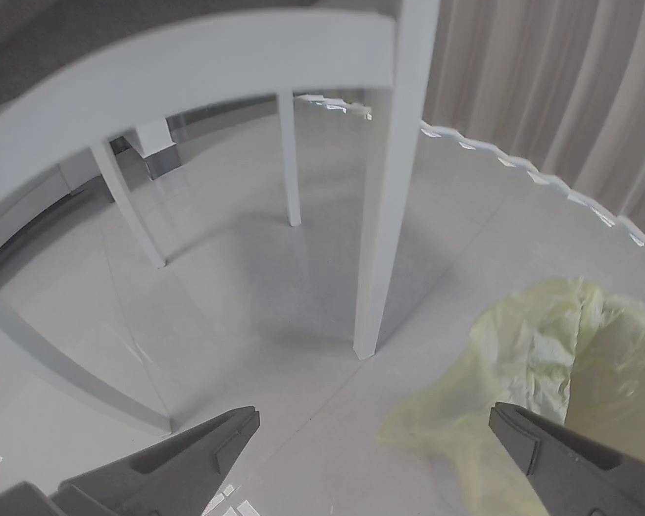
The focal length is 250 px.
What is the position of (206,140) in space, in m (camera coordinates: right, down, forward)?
(-0.604, -0.600, 1.216)

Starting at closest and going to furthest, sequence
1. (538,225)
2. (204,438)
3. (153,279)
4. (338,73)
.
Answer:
(204,438)
(338,73)
(153,279)
(538,225)

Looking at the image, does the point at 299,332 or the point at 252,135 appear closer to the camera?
the point at 299,332

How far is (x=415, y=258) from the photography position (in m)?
0.563

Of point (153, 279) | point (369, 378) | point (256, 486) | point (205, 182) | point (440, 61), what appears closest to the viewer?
point (256, 486)

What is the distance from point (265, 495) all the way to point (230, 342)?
0.253 m

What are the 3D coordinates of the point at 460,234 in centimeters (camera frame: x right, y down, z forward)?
(37.1, -6.9, 62.3)

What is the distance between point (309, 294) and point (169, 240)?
1.417 ft

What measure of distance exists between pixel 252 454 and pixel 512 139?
1483 millimetres

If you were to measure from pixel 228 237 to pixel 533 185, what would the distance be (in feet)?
4.000

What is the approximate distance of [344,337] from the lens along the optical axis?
42.9 cm

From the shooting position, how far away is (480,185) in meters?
0.841

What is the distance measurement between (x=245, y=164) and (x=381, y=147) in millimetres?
897

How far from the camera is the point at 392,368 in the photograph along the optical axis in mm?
382

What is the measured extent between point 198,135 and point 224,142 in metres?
0.279

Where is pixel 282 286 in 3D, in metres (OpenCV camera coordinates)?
(-0.082, 0.058, 0.519)

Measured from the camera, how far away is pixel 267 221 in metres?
0.679

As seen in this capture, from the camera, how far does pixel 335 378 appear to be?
1.239 feet

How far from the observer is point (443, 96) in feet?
3.700

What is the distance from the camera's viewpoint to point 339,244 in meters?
0.603

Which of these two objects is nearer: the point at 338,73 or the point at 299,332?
the point at 338,73

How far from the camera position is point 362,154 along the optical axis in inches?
39.43
